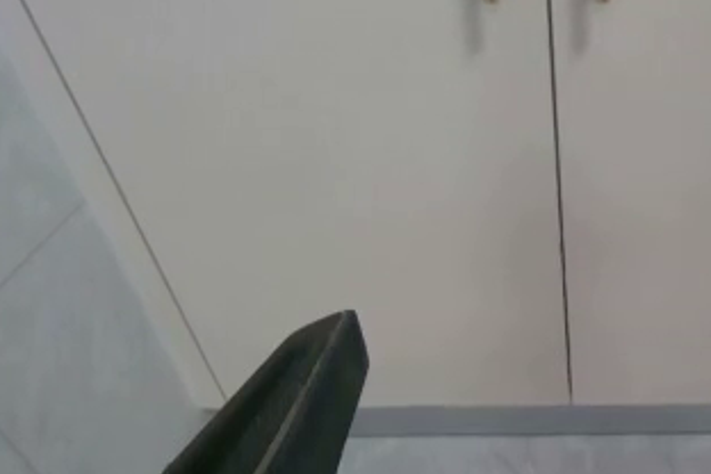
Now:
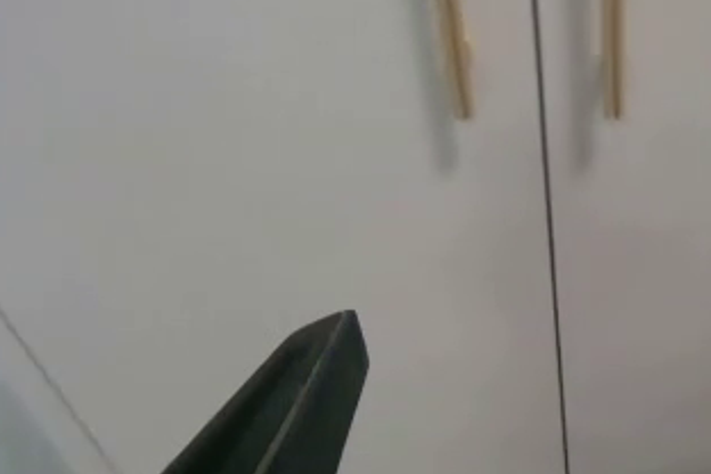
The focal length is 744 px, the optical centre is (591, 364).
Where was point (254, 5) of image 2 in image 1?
out of view
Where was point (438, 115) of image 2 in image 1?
[472, 4]
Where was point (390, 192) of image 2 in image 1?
[433, 68]
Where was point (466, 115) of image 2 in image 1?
out of view
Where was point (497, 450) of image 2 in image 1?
[509, 304]
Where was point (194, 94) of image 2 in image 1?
out of view
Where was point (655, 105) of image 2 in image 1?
out of view
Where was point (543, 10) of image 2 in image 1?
out of view
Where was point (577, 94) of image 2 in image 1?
out of view
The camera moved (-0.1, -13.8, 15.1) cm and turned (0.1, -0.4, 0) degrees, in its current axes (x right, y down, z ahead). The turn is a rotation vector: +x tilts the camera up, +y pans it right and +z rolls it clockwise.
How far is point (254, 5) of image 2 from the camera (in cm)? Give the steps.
Match in image 1: out of view, so can't triangulate
Estimated depth ≈ 39.0 cm
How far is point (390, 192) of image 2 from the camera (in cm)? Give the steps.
Match in image 1: (433, 68)
Lens distortion: small
With the camera's turn undone = (433, 68) rotated by (-0.1, 0.4, 0) degrees = (439, 70)
Disparity in y = 70 - 192 = -122 px
Pixels from centre = 70 - 364 = -294 px
Depth = (focal length * move down - pixels from centre * move ahead) / disparity = (744 * (-13.8) - (-294) * 15.1) / (-122) = (-10267.2 - (-4439.4)) / (-122) = -5827.8 / (-122) = 47.8 cm
